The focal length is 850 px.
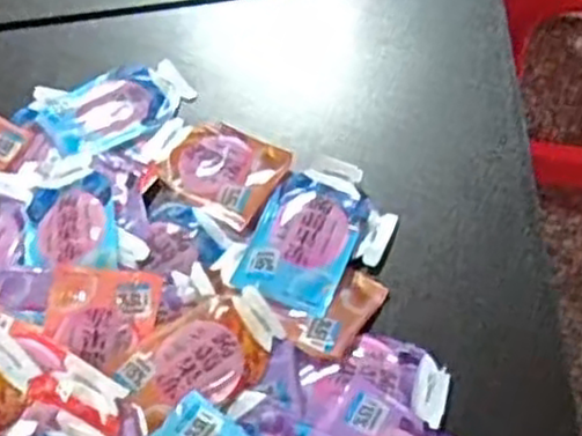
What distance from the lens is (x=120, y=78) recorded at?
1.591 feet

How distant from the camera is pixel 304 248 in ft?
1.33

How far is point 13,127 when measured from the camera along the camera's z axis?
48.0 cm

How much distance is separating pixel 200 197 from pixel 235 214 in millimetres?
21

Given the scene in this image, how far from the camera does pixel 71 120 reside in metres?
0.47

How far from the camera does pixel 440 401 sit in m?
0.37

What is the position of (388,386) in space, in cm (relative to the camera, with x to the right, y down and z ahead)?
(4.4, 7.5, 37.8)

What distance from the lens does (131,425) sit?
37.2 centimetres

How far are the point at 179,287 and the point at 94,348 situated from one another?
46 mm

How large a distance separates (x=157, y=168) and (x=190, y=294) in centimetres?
8.2

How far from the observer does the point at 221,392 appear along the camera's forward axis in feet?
1.23

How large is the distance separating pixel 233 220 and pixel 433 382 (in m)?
0.13

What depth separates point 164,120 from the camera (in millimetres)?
469

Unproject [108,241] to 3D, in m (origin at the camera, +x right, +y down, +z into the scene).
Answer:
(-0.086, 0.011, 0.417)

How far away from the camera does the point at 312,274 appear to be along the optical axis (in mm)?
400

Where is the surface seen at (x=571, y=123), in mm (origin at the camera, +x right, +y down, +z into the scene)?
(428, -145, 1264)

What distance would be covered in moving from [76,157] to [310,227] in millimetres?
131
